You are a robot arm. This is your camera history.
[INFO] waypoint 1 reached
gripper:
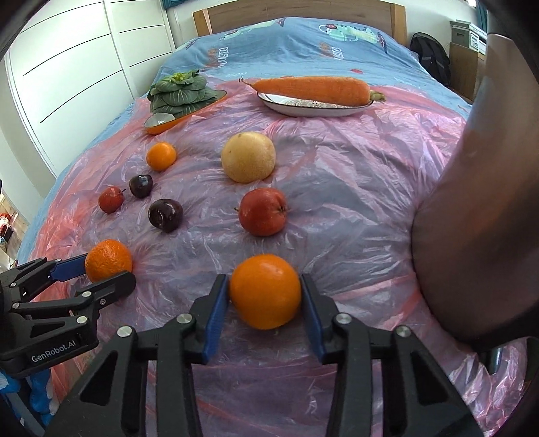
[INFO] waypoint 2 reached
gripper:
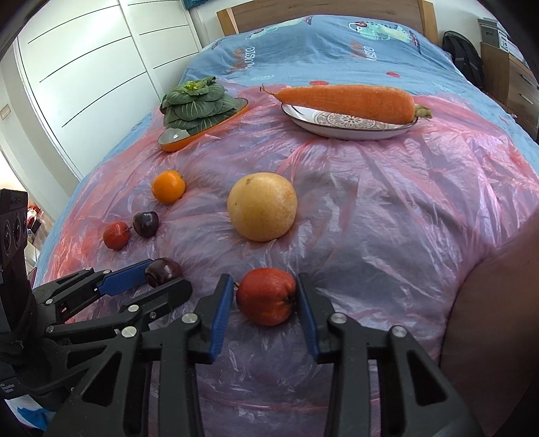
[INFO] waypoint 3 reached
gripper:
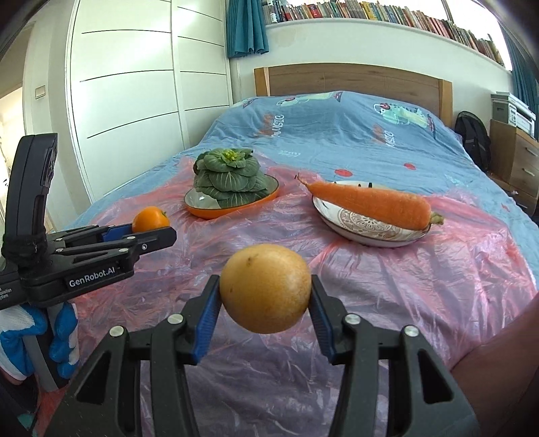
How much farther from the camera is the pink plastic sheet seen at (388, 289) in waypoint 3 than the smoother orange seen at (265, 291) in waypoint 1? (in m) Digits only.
0.060

